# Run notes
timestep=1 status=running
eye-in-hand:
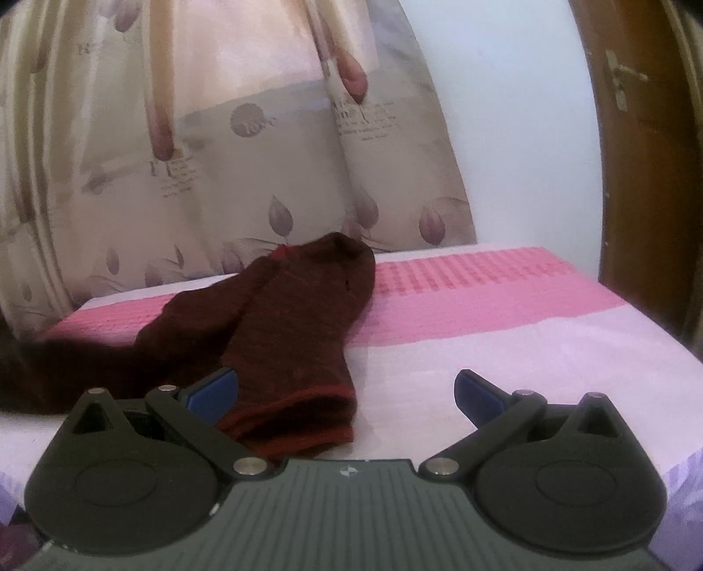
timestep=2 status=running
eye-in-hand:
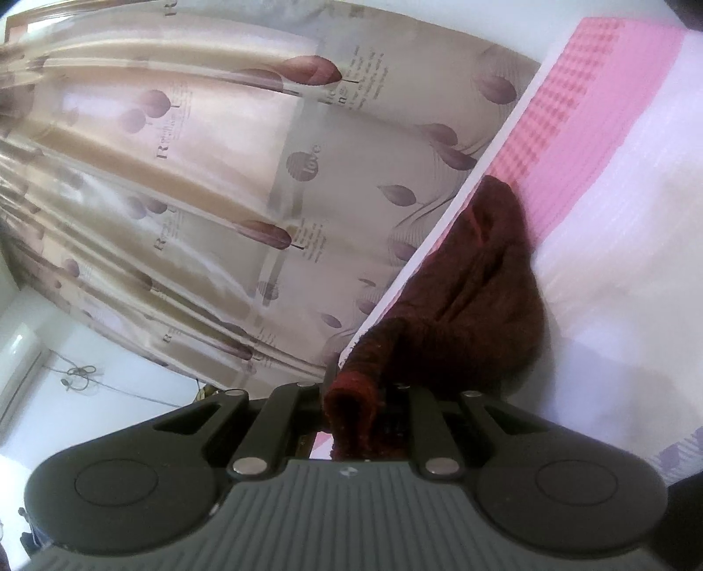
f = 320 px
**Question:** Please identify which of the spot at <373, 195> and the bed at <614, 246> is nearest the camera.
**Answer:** The bed at <614, 246>

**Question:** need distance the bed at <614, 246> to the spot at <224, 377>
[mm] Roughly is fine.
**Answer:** Around 1513 mm

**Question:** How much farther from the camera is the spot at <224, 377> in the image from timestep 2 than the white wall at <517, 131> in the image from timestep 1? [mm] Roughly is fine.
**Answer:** 822 mm

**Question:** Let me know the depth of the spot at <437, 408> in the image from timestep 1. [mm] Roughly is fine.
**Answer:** Around 255 mm

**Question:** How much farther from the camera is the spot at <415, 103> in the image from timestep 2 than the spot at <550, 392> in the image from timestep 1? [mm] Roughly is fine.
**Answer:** 304 mm

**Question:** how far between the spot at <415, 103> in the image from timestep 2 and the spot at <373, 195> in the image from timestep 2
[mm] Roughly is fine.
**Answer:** Around 247 mm

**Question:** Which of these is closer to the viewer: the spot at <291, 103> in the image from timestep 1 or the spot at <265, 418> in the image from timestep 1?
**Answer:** The spot at <265, 418> in the image from timestep 1

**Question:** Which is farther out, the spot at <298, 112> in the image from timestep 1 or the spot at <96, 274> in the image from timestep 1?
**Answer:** The spot at <96, 274> in the image from timestep 1

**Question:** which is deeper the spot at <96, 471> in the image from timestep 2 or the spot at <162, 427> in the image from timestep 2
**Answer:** The spot at <162, 427> in the image from timestep 2

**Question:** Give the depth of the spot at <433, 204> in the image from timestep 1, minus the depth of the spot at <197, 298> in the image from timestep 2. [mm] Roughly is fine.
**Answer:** -381 mm

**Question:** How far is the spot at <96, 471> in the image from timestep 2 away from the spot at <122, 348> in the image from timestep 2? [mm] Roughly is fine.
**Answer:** Around 2119 mm

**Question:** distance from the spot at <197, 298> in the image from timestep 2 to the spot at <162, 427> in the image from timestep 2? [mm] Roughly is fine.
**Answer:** Around 1081 mm

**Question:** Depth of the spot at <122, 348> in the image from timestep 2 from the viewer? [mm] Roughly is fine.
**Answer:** Around 1663 mm

